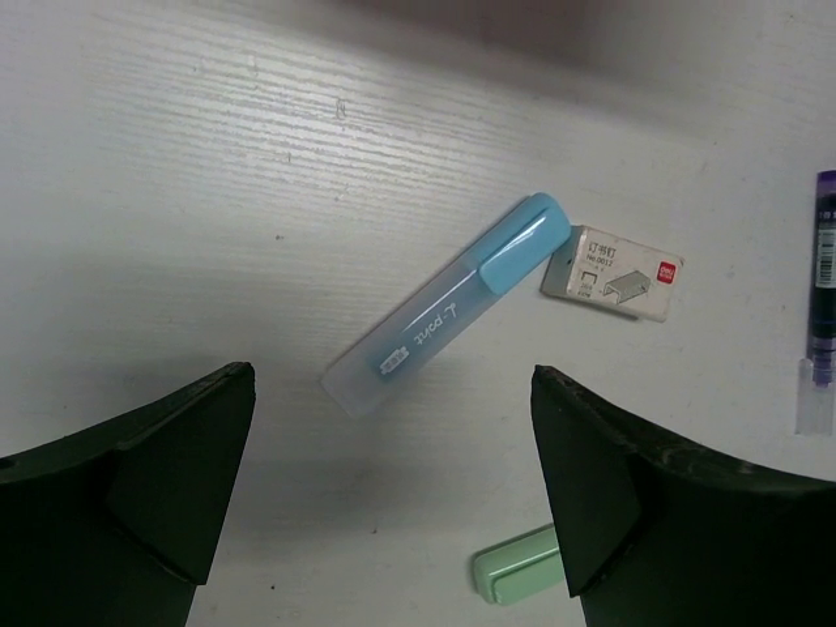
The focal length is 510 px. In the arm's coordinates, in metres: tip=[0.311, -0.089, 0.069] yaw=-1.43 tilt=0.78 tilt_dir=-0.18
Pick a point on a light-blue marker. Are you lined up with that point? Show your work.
Light-blue marker: at (536, 229)
Where the gripper would land if it went straight down: (352, 338)
Error right in the image ~ 0.072 m
Error up in the image ~ 0.042 m
Image right, in the arm's axes = (cos(yaw), sin(yaw)) = (cos(-1.43), sin(-1.43)) = (0.140, -0.990)
Image up, in the arm's axes = (-sin(yaw), cos(yaw)) = (0.990, 0.140)
Move = error right * image right + error up * image up = 0.072 * (0.140, -0.990) + 0.042 * (0.990, 0.140) = (0.052, -0.065) m
Target = tip + move = (0.311, -0.089) + (0.052, -0.065) = (0.363, -0.154) m
Distance to move = sqrt(0.052**2 + (-0.065)**2) = 0.083 m
Lined up (within 0.02 m)? 0.083 >= 0.02, so no
